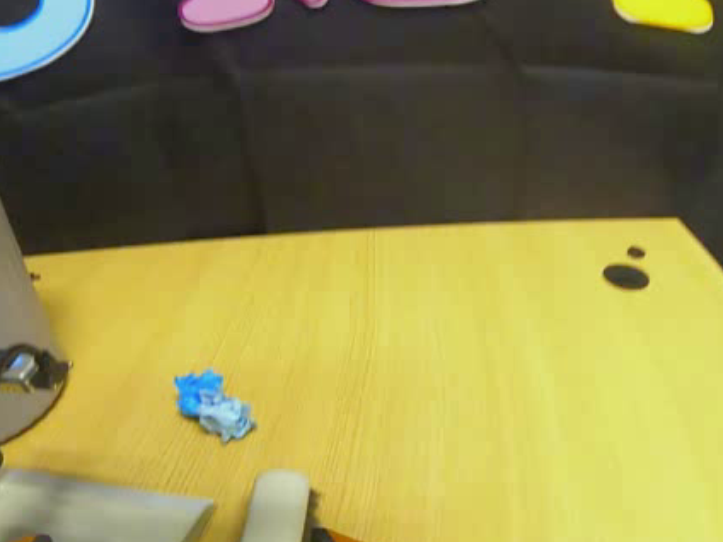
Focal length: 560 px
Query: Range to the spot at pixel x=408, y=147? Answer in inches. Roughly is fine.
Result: That's 28 inches.
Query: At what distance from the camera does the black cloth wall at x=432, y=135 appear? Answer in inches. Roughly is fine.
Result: The camera is 27 inches from the black cloth wall at x=432, y=135.
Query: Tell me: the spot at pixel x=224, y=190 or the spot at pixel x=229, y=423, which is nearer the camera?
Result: The spot at pixel x=229, y=423, I think.
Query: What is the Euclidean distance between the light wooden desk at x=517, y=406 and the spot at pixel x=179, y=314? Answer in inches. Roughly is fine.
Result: Looks like 15 inches.
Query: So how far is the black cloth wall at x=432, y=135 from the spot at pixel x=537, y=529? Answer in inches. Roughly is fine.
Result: approx 21 inches
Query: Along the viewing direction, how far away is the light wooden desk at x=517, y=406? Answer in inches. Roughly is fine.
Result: Roughly 18 inches from the viewpoint.
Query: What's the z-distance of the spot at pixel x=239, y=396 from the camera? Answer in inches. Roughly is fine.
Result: Close to 19 inches.
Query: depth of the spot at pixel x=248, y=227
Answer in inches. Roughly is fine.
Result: The camera is 30 inches from the spot at pixel x=248, y=227.
